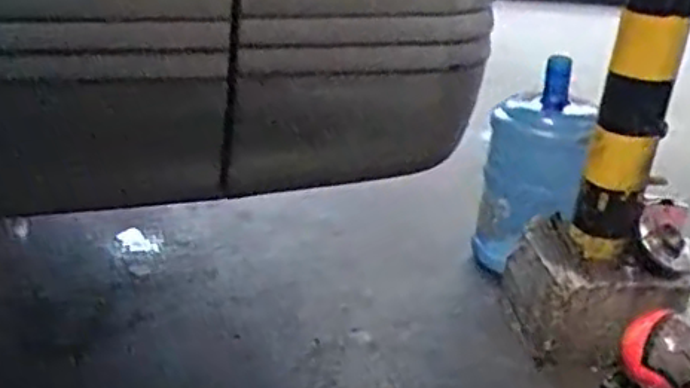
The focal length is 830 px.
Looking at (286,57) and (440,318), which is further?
(440,318)

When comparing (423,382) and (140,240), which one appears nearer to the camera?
(423,382)

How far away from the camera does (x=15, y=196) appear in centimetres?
87.9

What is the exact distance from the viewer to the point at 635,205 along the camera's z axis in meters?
1.477

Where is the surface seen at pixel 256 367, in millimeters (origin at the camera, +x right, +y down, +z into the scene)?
(-158, 311, 1477)

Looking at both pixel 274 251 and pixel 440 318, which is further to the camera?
pixel 274 251

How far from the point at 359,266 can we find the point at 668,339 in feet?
2.259

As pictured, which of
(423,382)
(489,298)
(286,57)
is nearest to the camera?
(286,57)

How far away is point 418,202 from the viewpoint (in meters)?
2.077

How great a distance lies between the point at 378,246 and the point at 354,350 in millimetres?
443

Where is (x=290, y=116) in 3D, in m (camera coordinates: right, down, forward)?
(-0.057, -0.081, 0.867)

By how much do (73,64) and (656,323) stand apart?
101.5 centimetres

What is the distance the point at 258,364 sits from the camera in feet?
4.872

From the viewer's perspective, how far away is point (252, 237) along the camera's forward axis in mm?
1913

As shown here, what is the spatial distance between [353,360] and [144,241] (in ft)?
1.961

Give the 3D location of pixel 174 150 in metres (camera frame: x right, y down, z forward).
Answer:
(-0.181, -0.046, 0.878)

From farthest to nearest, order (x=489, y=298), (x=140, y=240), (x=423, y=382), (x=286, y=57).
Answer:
(x=140, y=240)
(x=489, y=298)
(x=423, y=382)
(x=286, y=57)

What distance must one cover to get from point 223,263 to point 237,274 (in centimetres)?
5.0

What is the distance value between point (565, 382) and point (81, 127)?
3.276ft

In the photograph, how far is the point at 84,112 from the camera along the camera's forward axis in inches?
33.19

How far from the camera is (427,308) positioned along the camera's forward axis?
164.7cm

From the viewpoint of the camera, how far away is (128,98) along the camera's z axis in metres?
0.843

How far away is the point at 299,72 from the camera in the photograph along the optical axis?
0.844 m
